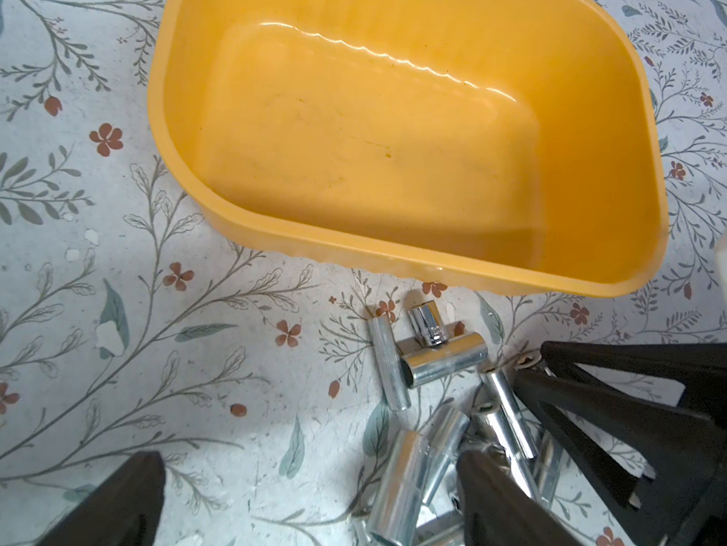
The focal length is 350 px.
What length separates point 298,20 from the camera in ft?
0.70

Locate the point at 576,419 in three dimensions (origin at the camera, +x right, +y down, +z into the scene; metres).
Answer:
(0.124, 0.081, 0.230)

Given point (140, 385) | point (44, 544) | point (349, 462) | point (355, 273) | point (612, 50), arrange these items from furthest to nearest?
point (612, 50)
point (355, 273)
point (349, 462)
point (140, 385)
point (44, 544)

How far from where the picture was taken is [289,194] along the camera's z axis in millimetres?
195

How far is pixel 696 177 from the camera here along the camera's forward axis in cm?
31.4

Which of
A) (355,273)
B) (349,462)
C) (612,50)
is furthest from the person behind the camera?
(612,50)

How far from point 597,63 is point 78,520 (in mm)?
311

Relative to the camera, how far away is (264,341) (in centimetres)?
17.8

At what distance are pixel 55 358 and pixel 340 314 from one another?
0.14 metres

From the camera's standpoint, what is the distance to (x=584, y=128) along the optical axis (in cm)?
24.3

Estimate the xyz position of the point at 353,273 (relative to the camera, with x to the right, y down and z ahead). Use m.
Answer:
(-0.007, 0.000, 0.202)

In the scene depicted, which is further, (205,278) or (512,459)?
(512,459)

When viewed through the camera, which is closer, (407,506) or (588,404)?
(407,506)

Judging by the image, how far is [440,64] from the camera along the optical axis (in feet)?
0.80

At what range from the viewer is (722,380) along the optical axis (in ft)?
0.60

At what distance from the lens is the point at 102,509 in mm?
66

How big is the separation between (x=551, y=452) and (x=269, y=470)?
6.22 inches

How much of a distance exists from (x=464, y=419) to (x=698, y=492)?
8.7 cm

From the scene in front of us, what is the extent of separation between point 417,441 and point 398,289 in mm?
75

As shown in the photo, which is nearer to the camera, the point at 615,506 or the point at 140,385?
the point at 140,385

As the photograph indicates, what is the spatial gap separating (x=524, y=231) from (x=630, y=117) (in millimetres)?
77

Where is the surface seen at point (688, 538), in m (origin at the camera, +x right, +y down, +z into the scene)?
(0.130, 0.101, 0.164)

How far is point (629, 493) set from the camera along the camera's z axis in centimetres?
18.4
